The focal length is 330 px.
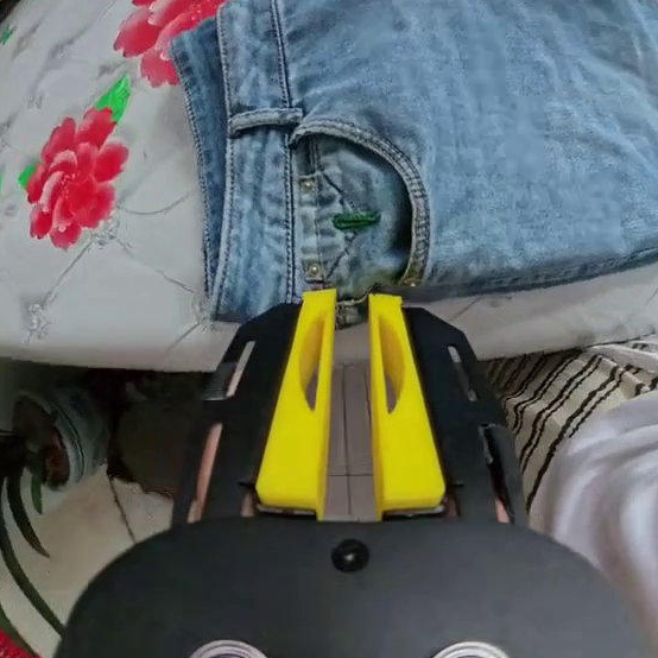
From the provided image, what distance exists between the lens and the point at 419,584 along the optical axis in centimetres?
4.5

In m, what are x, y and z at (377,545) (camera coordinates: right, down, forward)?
(0.007, 0.038, 0.051)

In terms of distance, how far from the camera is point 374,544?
0.051m

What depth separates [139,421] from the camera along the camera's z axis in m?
0.835

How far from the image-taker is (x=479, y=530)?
0.166 feet

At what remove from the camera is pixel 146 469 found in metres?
0.851

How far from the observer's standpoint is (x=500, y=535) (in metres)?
0.049

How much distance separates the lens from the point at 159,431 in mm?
832

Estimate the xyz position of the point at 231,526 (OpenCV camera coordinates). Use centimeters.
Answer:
(-1.8, 3.6, 5.4)

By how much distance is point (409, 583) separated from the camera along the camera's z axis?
1.78 inches

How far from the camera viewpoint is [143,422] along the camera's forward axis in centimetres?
83.5

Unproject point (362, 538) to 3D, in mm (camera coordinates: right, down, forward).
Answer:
(5, 37, 52)
